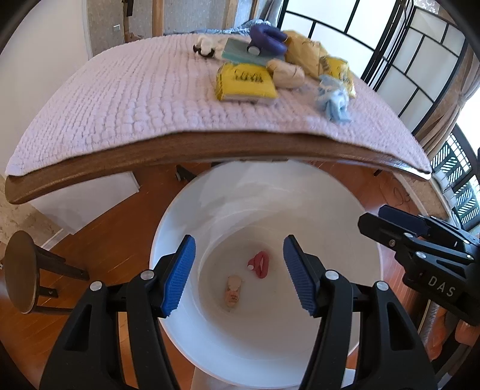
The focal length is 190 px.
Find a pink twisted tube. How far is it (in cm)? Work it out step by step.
Location: (261, 264)
Opposite edges: (253, 272), (269, 256)
Span in the image = sqrt((269 - 253)^2 + (272 - 256)^2) = 23 px
Physical span ≈ 5.0 cm
Depth = focal length * physical span / span in the image = 190 * 5.0 / 23 = 41.3 cm
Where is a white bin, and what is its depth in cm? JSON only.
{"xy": [354, 210], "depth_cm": 21.5}
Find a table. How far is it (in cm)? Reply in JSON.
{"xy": [194, 153], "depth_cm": 13.2}
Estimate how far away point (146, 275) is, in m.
0.073
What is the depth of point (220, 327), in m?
0.228
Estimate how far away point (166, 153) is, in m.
0.128
